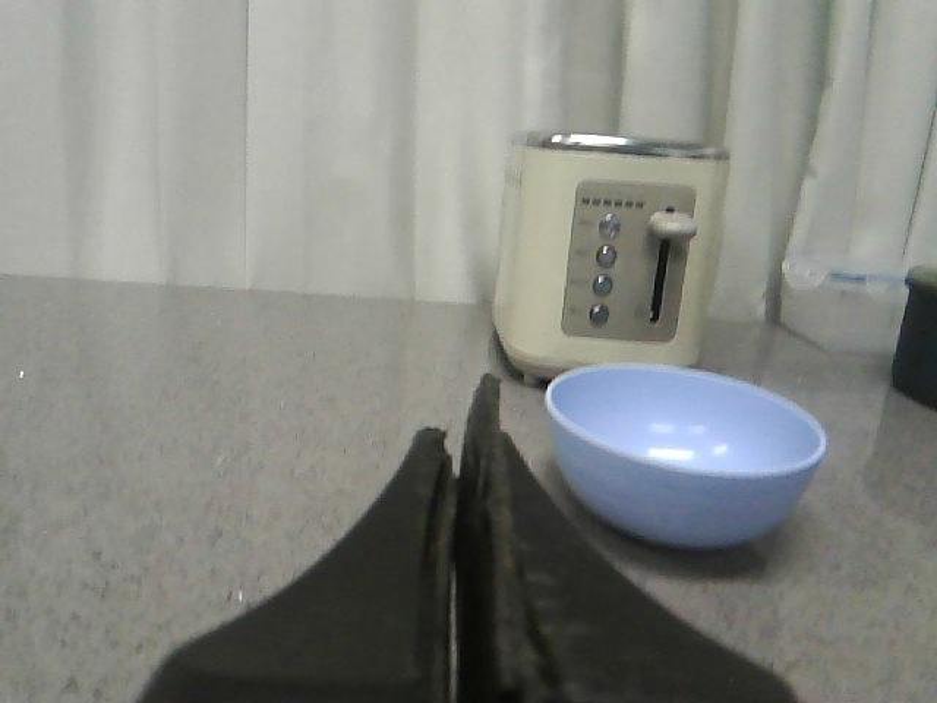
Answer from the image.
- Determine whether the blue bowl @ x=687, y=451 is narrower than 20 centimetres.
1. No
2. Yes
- 2
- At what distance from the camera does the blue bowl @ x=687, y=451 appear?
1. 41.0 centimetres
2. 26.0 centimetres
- 1
